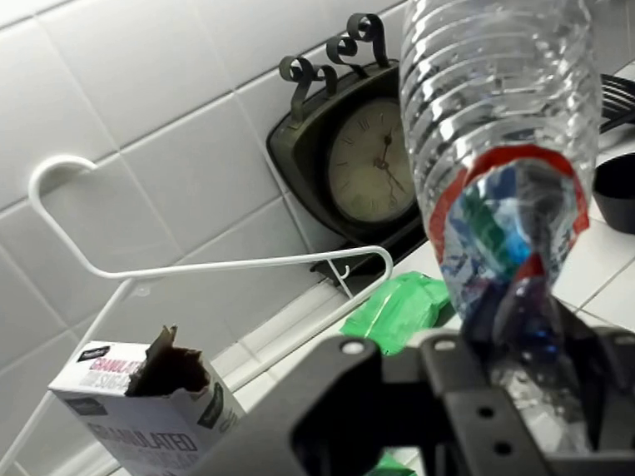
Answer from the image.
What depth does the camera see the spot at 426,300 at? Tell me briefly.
54.9 cm, roughly.
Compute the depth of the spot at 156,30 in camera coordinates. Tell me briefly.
Its depth is about 52.3 cm.
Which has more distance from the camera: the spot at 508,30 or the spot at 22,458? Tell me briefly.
It would be the spot at 22,458.
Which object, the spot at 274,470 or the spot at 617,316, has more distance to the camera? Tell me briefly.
That's the spot at 617,316.
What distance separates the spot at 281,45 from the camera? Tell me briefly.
Looks like 57.3 cm.
